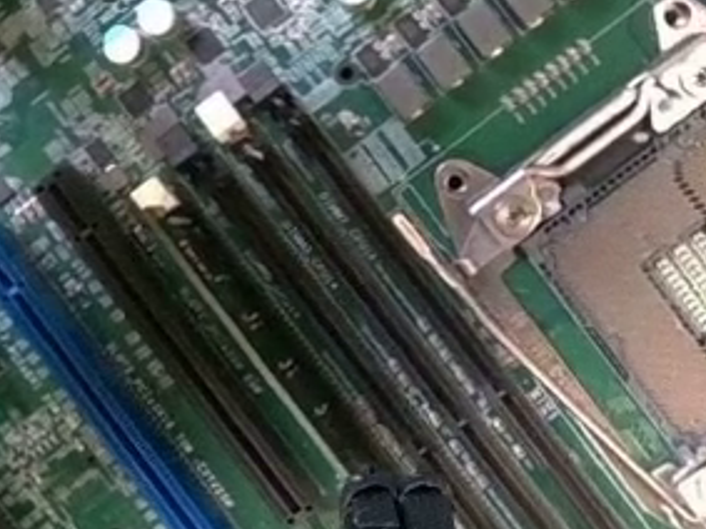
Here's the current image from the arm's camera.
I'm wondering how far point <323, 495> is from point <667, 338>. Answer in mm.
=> 81 mm
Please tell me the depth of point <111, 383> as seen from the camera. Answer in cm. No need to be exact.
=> 21 cm
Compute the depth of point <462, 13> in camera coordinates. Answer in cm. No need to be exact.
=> 20 cm
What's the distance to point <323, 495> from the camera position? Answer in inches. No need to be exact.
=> 8 in
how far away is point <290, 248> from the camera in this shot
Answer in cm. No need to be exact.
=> 21 cm
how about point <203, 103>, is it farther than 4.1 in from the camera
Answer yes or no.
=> yes
